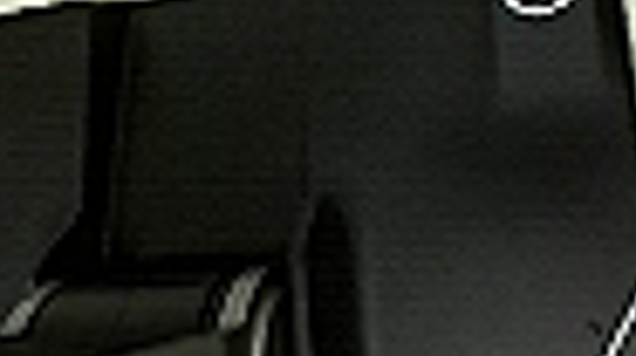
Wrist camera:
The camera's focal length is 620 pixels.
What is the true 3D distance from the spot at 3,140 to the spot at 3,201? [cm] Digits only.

5.3

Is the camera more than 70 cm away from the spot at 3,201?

no

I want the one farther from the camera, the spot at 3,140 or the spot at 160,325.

spot at 3,140

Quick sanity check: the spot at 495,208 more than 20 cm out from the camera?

yes

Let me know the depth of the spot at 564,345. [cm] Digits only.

38.4

